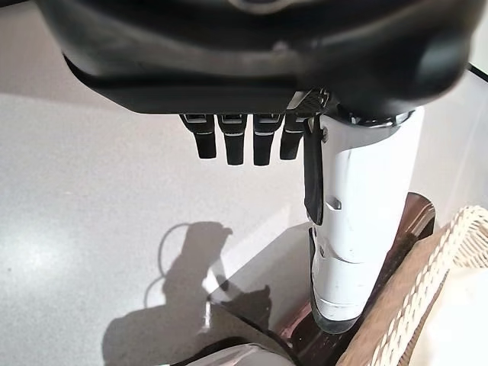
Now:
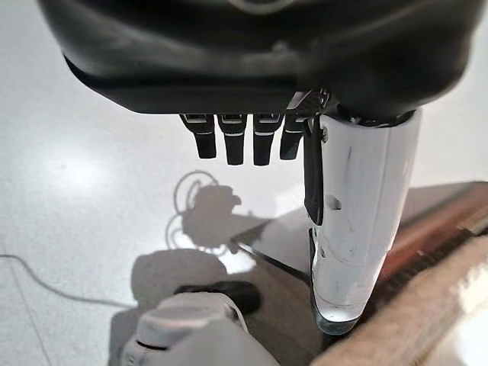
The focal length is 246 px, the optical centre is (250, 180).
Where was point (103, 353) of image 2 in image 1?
out of view
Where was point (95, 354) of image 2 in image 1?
out of view
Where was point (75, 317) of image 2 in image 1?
out of view
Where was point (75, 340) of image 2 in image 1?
out of view
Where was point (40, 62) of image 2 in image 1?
out of view
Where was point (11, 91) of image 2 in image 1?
out of view
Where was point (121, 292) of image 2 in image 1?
out of view
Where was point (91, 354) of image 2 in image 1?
out of view
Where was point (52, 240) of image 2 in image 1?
out of view
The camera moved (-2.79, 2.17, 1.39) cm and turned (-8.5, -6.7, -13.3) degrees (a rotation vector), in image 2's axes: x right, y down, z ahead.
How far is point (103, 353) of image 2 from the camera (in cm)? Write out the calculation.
Same point in image 1: out of view, so can't triangulate
Depth by eye ~ 44.5 cm
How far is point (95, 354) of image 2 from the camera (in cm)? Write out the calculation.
Same point in image 1: out of view, so can't triangulate
Depth by eye ~ 44.3 cm
